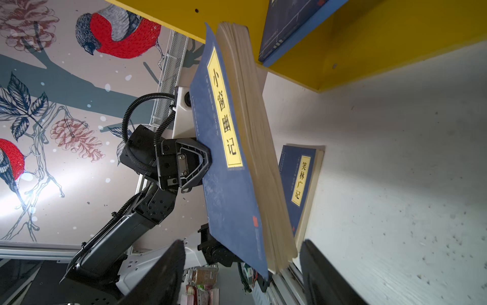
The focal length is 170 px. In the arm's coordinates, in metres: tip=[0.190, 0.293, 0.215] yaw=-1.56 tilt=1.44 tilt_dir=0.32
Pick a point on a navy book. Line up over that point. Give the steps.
Navy book: at (234, 215)
Going straight down, the gripper lands at: (449, 274)
Error right in the picture ≈ -0.054 m
Error up in the picture ≈ 0.043 m
Picture right, in the arm's axes = (cos(yaw), sin(yaw)) = (cos(-1.56), sin(-1.56)) = (0.011, -1.000)
Picture up, in the arm's axes = (-sin(yaw), cos(yaw)) = (1.000, 0.011)
Move = error right * picture right + error up * picture up = -0.054 * (0.011, -1.000) + 0.043 * (1.000, 0.011) = (0.042, 0.054) m
Goal = tip + move = (0.190, 0.293) + (0.042, 0.054) = (0.232, 0.347) m
Distance to move = sqrt(0.042^2 + 0.054^2) = 0.068 m
Lined up before moving (within 0.02 m)? 0.068 >= 0.02, so no
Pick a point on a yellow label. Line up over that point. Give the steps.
Yellow label: at (229, 137)
Going straight down, the gripper lands at: (449, 274)
Error right in the picture ≈ 0.000 m
Error up in the picture ≈ 0.081 m
Picture right, in the arm's axes = (cos(yaw), sin(yaw)) = (cos(-1.56), sin(-1.56)) = (0.011, -1.000)
Picture up, in the arm's axes = (-sin(yaw), cos(yaw)) = (1.000, 0.011)
Move = error right * picture right + error up * picture up = 0.000 * (0.011, -1.000) + 0.081 * (1.000, 0.011) = (0.081, 0.001) m
Goal = tip + move = (0.190, 0.293) + (0.081, 0.001) = (0.271, 0.294) m
Distance to move = sqrt(0.081^2 + 0.001^2) = 0.081 m
Lined up before moving (within 0.02 m)? 0.081 >= 0.02, so no
